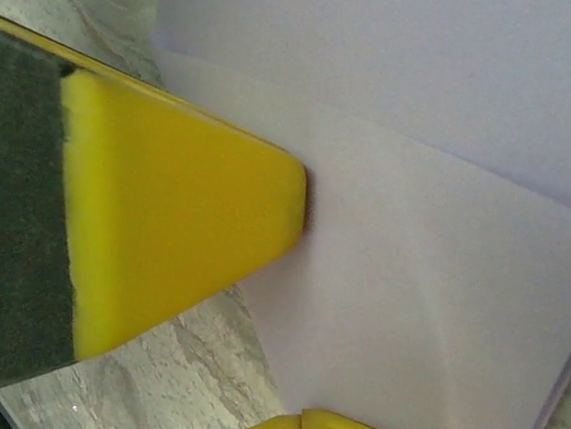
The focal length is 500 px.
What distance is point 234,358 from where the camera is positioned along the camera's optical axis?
0.352 ft

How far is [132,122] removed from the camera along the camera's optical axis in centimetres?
5.9

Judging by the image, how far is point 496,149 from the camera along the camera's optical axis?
0.061 metres

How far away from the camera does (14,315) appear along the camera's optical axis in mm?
60

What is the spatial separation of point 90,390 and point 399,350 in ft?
0.446

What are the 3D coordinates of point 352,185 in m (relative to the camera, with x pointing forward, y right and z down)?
(0.078, 0.010, -0.004)

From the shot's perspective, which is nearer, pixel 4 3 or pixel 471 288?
pixel 471 288

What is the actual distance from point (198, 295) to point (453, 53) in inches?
1.83

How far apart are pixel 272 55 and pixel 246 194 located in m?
0.028

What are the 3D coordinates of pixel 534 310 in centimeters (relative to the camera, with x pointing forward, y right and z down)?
(6.0, 3.1, 1.2)

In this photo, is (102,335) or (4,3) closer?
(102,335)

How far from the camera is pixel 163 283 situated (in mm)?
64

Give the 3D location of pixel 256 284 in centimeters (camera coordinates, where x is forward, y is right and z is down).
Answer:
(9.8, -0.6, 1.4)

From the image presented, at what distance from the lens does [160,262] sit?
2.51 inches

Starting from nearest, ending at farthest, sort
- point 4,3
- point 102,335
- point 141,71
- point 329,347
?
point 102,335 < point 329,347 < point 141,71 < point 4,3

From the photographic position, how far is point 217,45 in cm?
9.6

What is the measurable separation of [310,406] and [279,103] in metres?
0.056

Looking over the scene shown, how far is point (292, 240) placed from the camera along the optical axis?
8.1 cm

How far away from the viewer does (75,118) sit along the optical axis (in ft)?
0.184

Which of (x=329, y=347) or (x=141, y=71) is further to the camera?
(x=141, y=71)

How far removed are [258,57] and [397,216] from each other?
38 millimetres

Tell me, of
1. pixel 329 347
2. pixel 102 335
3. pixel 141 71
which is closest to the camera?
pixel 102 335

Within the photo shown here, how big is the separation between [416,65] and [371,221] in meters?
0.023
